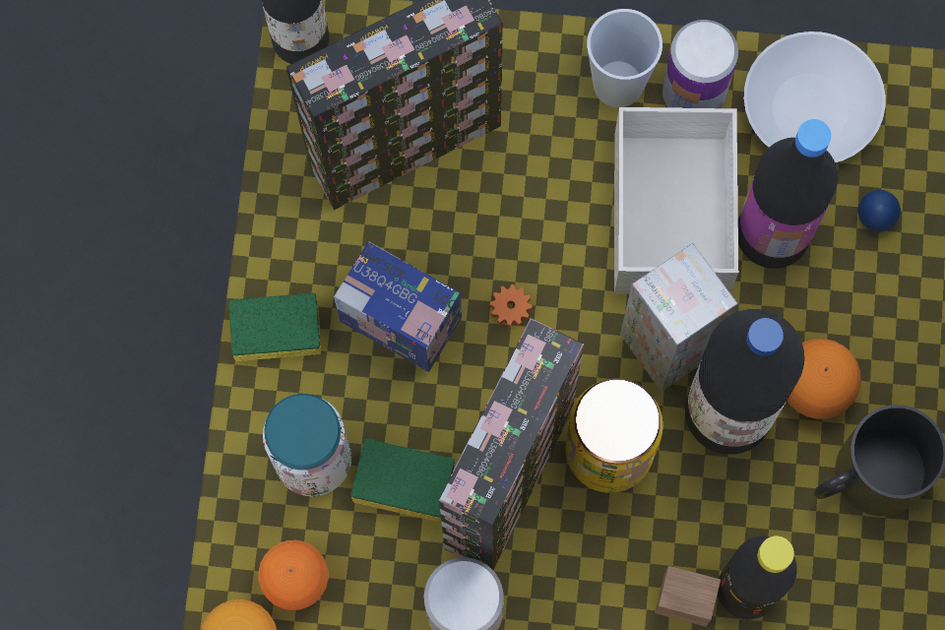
Question: What depth does the camera see the spot at pixel (615, 169) at? Answer in feet. Leave out the unit.
Answer: 7.6

Question: The can @ (700, 66) — depth? Answer in feet. Leave out the unit.
Answer: 7.3

Question: which is nearer, the spot at pixel (381, 137) or the spot at pixel (132, 559)
Answer: spot at pixel (381, 137)

Question: Is the jar @ (613, 435) more distant from the camera than 4 ft? (Y/N)
Answer: Y.

Question: Could you estimate how far the ball @ (879, 211) is from the camera? Answer in feet. Leave out the unit.
Answer: 7.5

